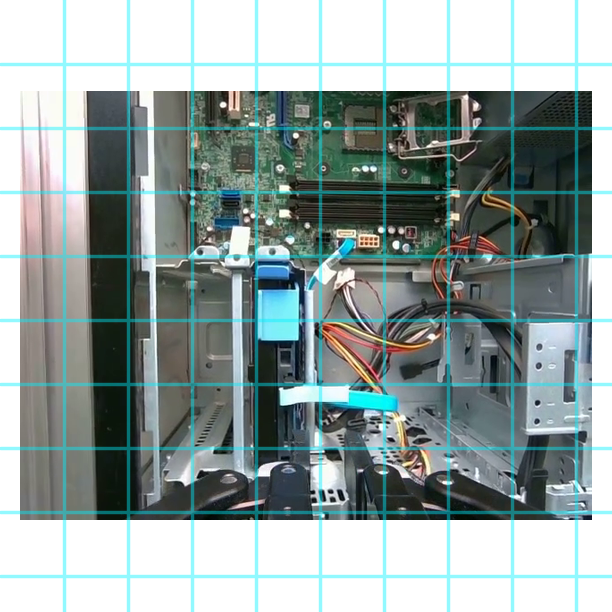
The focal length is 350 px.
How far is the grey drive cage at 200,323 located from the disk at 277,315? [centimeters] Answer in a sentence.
It comes to 17.4 cm.
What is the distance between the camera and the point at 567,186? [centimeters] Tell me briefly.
Somewhere near 33.7 cm.
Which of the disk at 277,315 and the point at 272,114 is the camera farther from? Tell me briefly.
Farther: the point at 272,114
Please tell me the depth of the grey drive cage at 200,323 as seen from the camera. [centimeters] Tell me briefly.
Roughly 33.4 cm.
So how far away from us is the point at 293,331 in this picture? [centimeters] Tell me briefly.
Approximately 18.4 cm.
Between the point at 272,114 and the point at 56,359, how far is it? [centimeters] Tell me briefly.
About 30.4 cm apart.
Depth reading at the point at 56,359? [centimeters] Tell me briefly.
Approximately 33.0 cm.
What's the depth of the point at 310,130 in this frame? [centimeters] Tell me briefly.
Approximately 32.1 cm.
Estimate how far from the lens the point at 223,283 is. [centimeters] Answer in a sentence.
I'd say 33.3 cm.
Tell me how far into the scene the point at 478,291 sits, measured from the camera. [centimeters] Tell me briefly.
Depth: 29.7 cm.
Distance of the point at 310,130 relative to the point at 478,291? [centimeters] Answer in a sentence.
My estimate is 20.6 cm.
